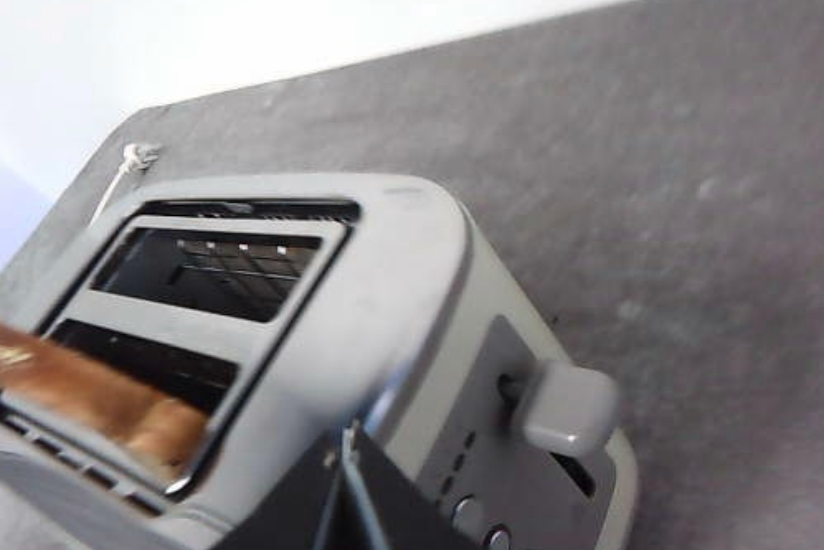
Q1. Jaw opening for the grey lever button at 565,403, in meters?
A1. 0.028

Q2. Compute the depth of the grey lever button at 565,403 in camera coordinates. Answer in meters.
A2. 0.216

